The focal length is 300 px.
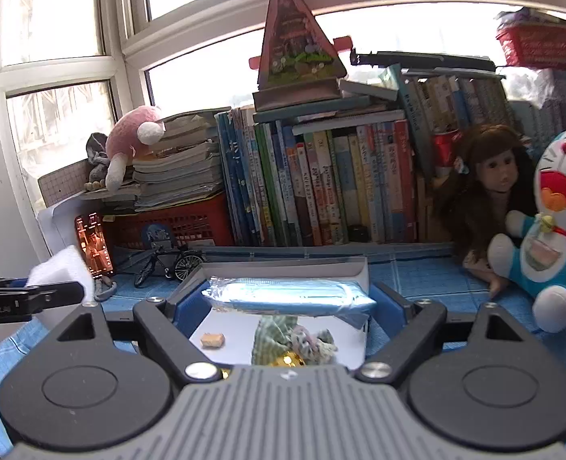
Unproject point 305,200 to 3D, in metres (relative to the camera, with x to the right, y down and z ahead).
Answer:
(0.043, -0.058, 0.577)

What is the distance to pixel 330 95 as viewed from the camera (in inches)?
19.31

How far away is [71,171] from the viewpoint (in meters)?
0.616

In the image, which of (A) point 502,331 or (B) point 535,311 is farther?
(B) point 535,311

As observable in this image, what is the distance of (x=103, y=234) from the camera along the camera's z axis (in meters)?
0.630

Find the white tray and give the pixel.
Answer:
(354,274)

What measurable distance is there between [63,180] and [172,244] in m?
0.340

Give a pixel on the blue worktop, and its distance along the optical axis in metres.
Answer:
(427, 278), 0.417 metres

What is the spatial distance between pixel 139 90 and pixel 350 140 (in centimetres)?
66.5

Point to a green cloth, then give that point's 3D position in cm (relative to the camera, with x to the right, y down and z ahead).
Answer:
(277,334), at (-0.6, 10.9, 30.0)

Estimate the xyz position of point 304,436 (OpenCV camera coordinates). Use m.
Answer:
(0.003, 0.033, 0.040)

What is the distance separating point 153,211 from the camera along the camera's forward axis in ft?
2.003

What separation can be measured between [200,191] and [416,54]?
48.6 centimetres

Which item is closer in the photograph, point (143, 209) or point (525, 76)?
point (525, 76)

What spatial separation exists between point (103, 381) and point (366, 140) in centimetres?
53.1

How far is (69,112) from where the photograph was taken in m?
0.605

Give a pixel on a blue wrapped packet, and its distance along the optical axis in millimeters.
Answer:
(290, 298), 125 millimeters

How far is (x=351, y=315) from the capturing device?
0.123 metres

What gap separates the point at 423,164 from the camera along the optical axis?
48.0 cm

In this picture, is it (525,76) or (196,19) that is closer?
(525,76)

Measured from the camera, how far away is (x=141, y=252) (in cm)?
66.5
